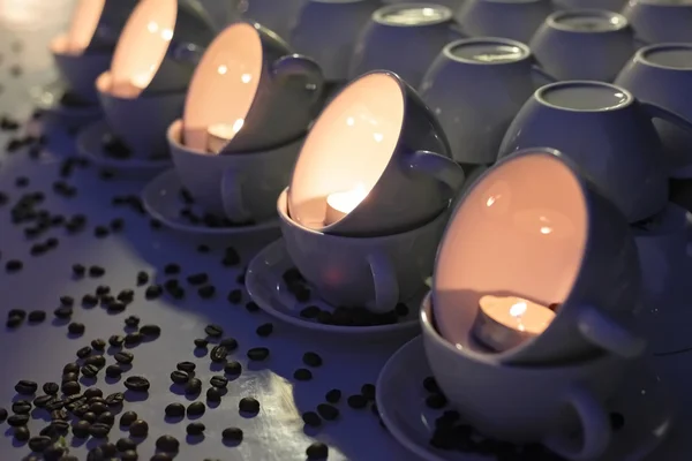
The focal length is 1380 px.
1. distance from camera to the lit candle at (510, 320) in m? Reply in plain English.
The lit candle at (510, 320) sits 0.654 m from the camera.
2. How about the teacup at (536, 267), does it exceed 0.04 m across?
yes
3. What is the longest dimension of the lit candle at (510, 320) in m? Reply in plain English.
Along its longest axis, the lit candle at (510, 320) measures 0.038 m.
